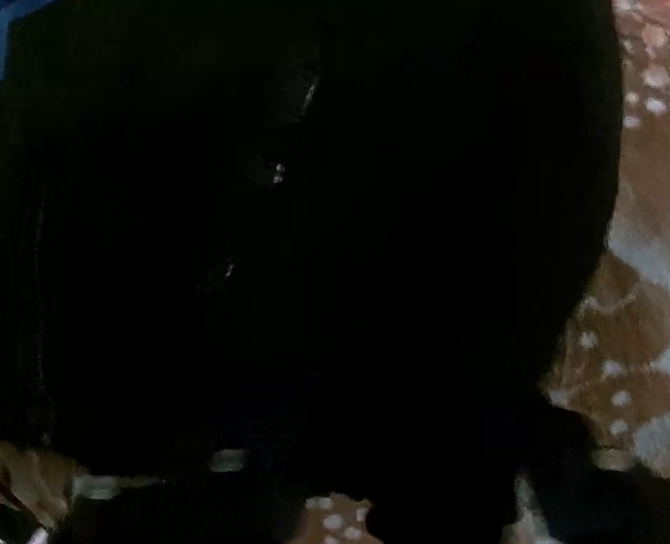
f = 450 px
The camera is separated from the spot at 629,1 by 0.112 m.
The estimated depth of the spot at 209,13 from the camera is 0.153 m.
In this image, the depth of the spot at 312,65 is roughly 0.137 m.
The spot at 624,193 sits 0.116 m from the camera.
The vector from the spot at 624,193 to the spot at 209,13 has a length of 0.168 m.
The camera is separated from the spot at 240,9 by 0.148 m.
